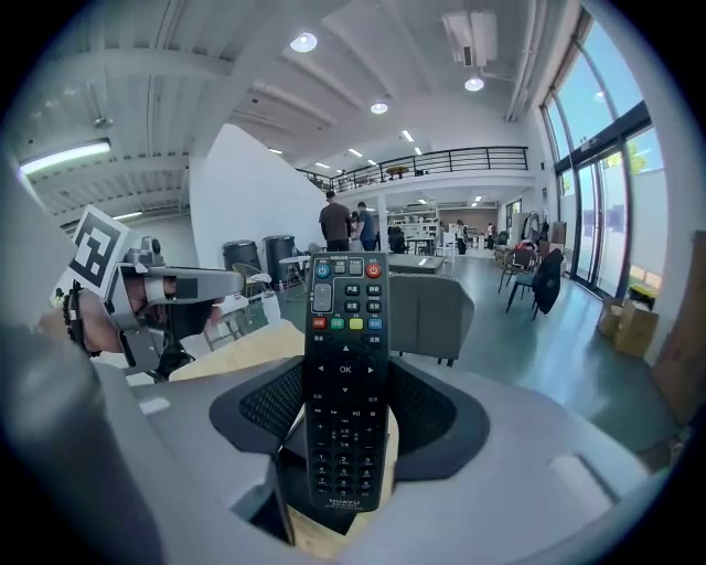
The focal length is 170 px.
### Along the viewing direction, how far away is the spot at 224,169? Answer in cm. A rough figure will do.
210 cm.

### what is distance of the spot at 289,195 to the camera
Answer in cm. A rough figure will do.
360 cm.

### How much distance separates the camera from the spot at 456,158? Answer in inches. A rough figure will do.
158 in.

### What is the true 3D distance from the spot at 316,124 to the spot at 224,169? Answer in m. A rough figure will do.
5.18 m.

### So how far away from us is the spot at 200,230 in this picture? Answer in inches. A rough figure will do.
73 in.

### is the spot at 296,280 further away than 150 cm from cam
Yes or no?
Yes.

